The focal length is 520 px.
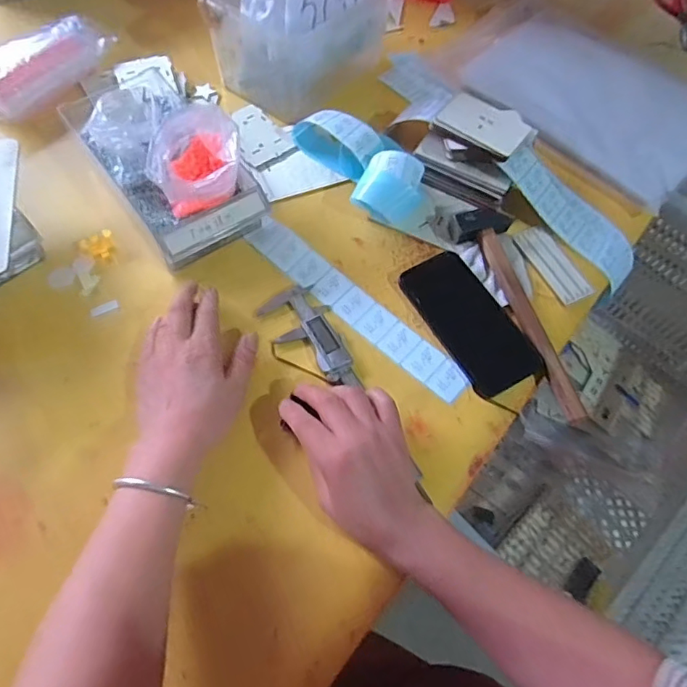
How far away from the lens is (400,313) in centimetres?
55.8

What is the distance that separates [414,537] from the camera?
0.404 meters

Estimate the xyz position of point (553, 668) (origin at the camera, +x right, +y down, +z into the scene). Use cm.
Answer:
(14.7, 22.9, 36.7)

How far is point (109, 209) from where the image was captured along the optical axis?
625mm

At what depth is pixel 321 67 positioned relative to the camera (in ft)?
2.099

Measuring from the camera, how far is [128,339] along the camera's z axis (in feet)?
1.708

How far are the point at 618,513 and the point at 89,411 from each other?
2.781 ft

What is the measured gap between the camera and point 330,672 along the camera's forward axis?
0.404m

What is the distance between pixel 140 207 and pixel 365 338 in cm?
27.7

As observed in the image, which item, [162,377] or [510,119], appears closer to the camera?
[162,377]

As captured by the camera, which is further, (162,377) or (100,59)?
(100,59)

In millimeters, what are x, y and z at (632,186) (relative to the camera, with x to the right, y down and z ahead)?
(364, -198, 665)

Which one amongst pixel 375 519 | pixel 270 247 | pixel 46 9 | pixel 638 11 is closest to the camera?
pixel 375 519

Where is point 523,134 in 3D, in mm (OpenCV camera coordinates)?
(204, -237, 599)

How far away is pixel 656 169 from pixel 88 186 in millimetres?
716

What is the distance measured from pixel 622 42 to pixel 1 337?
1025 millimetres

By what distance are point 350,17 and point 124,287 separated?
1.375 ft

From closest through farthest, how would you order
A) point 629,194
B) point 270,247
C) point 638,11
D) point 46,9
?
point 270,247, point 629,194, point 46,9, point 638,11

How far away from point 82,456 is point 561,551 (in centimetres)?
71.9

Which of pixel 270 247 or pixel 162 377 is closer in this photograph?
pixel 162 377

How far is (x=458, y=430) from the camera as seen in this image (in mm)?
503

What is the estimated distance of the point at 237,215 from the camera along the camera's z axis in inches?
21.14

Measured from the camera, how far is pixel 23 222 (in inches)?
19.84
